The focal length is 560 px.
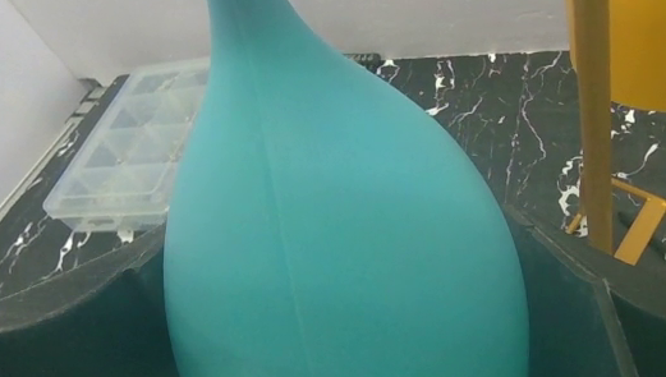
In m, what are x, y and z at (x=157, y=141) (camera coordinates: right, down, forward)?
(-0.166, -0.046, 0.535)

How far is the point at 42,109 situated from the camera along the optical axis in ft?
2.458

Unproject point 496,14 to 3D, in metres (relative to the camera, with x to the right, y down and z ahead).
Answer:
(0.149, -0.158, 0.485)

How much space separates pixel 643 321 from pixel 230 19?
71 mm

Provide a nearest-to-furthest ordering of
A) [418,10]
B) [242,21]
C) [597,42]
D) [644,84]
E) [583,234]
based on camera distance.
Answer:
[242,21] < [597,42] < [644,84] < [583,234] < [418,10]

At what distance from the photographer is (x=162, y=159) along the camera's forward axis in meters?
0.517

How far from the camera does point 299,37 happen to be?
0.259 ft

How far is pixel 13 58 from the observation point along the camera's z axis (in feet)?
2.313

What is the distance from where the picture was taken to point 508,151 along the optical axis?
0.434m

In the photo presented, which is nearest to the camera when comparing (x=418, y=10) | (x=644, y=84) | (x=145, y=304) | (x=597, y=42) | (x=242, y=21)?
(x=242, y=21)

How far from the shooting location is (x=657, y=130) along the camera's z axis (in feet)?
1.308

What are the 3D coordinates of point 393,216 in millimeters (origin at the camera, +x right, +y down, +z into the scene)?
(9, 4, 83)

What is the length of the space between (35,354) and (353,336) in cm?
4.2

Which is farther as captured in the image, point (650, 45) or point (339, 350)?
point (650, 45)

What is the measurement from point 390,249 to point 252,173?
2.3cm

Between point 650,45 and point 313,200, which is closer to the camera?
point 313,200

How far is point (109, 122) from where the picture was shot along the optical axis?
1.892 feet

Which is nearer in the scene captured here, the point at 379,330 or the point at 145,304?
the point at 379,330

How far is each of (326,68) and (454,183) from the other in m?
0.028

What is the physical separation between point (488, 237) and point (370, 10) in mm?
470

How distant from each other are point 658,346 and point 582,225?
32.2 centimetres

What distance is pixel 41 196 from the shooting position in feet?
1.978

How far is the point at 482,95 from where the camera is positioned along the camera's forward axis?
0.484 meters
